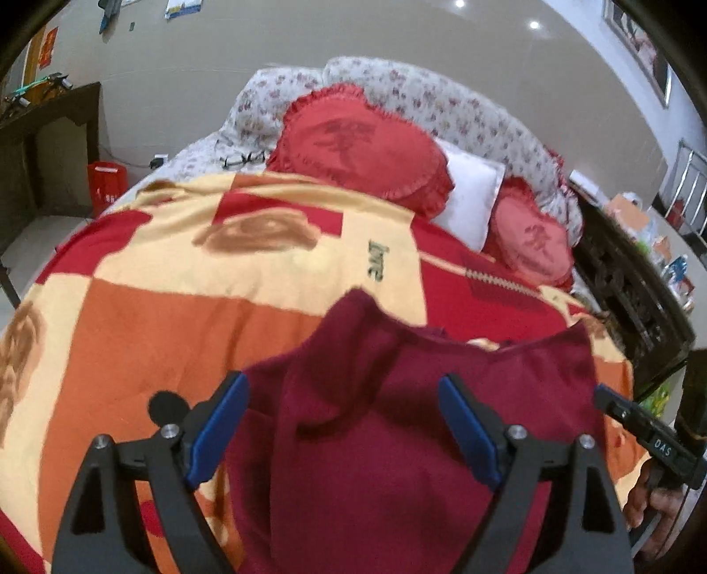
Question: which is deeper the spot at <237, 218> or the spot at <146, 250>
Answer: The spot at <237, 218>, by depth.

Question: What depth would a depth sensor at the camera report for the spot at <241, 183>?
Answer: The spot at <241, 183> sits about 13.9 inches away.

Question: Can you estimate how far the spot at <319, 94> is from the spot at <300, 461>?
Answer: My estimate is 30.4 inches.

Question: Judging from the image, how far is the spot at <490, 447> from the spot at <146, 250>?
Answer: The distance is about 12.0 inches.

